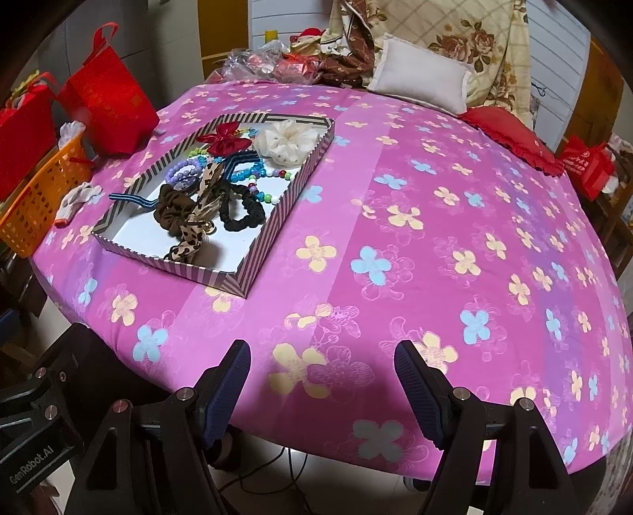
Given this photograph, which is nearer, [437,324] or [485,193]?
[437,324]

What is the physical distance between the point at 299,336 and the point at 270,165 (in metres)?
0.243

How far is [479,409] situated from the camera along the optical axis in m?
0.059

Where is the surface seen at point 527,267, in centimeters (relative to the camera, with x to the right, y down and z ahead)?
(27.6, -1.7, 23.5)

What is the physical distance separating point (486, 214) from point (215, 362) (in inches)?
14.93

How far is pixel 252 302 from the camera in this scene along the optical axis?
0.647 ft

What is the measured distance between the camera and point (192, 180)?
273mm

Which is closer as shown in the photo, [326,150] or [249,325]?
[249,325]

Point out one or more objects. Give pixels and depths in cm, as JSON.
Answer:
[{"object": "floor", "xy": [316, 474], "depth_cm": 51.3}, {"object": "pink flowered cloth", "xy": [416, 189], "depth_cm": 29.6}]

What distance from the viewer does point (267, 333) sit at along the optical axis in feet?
0.601

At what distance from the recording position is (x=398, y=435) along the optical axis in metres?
0.142

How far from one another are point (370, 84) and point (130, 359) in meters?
1.083

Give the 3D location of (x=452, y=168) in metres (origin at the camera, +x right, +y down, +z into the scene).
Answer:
(0.235, -0.195, 0.348)

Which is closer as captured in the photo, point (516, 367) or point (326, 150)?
point (516, 367)

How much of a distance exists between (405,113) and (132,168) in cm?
65.0

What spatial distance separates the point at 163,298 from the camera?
193mm

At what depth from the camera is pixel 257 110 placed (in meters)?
0.459

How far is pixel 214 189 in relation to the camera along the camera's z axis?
0.766 feet
